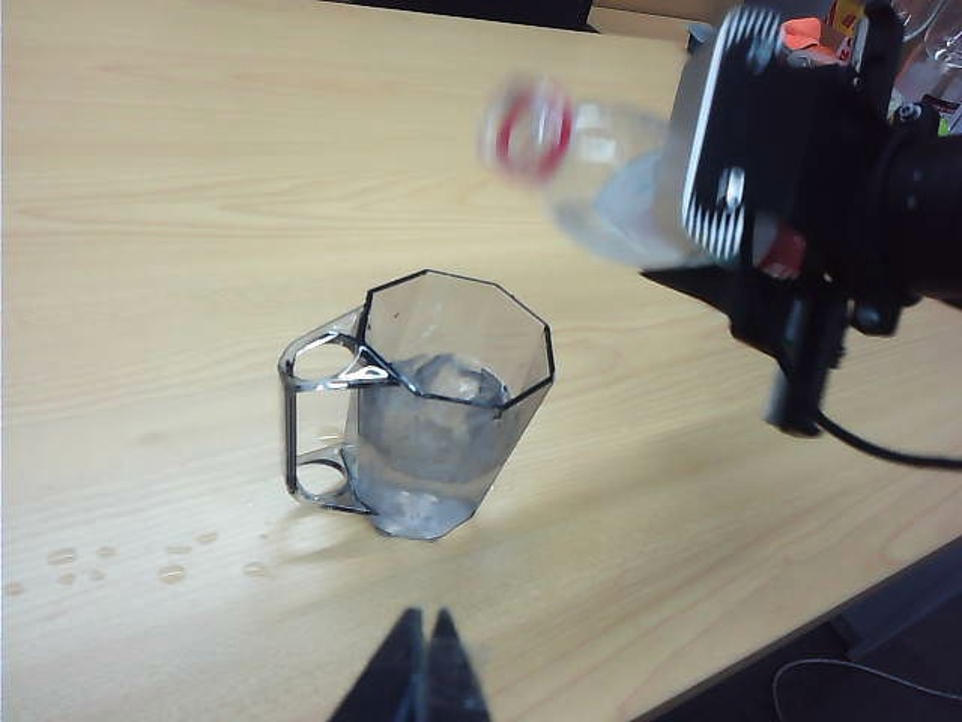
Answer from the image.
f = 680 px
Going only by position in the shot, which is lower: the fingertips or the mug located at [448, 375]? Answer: The fingertips
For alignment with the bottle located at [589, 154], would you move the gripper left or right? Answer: right
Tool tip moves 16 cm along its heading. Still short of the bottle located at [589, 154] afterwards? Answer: Yes
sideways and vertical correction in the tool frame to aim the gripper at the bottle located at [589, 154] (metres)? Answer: 0.044 to the right, 0.022 up
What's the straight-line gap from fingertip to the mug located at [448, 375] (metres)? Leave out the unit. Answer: 0.235
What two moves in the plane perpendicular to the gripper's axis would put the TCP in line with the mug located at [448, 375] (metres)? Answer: 0.015 to the left, 0.084 down
